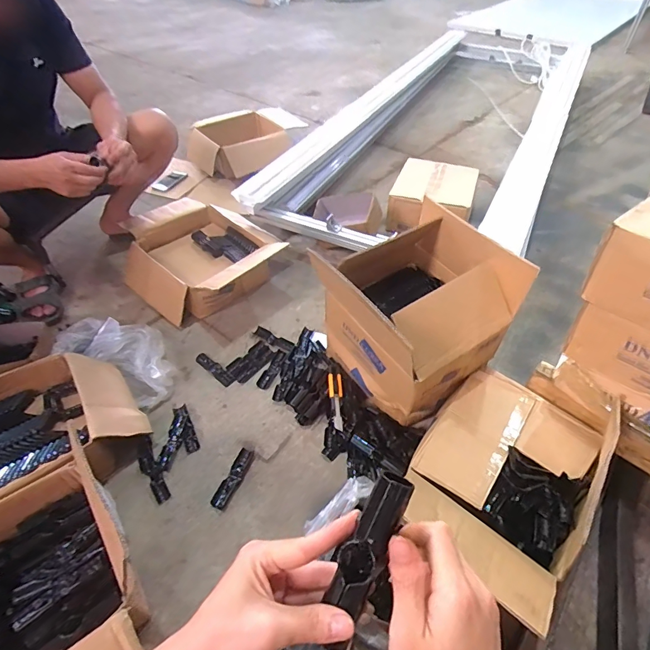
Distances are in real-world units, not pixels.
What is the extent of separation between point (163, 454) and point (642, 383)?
94.0 centimetres

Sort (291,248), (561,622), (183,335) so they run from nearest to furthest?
(561,622), (183,335), (291,248)

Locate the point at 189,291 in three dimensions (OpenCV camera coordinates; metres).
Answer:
(-0.373, -0.093, 1.139)

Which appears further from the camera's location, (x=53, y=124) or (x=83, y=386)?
(x=53, y=124)

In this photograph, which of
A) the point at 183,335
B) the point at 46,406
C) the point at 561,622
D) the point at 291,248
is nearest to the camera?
the point at 561,622

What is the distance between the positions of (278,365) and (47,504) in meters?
0.56

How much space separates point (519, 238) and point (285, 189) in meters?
0.76

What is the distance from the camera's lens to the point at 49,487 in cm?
76.7

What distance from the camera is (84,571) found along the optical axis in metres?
0.63

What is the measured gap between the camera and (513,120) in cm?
228.9

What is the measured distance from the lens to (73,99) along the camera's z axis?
5.760 feet

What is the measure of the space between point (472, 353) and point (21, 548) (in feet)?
2.92

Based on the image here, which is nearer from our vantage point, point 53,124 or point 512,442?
point 512,442

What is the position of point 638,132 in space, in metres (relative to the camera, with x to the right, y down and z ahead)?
(1.577, -0.966, 2.077)

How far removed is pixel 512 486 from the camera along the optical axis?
29.39 inches

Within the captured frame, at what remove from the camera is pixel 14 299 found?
4.040ft

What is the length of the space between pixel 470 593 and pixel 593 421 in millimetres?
748

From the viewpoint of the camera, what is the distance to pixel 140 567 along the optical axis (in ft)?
2.54

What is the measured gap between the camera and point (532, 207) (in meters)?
1.27

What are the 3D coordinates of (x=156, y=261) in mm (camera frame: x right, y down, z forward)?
(-521, -196, 1280)

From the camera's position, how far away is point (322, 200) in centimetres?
143.0

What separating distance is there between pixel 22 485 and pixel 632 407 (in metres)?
1.09

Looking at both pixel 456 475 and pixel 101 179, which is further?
pixel 101 179
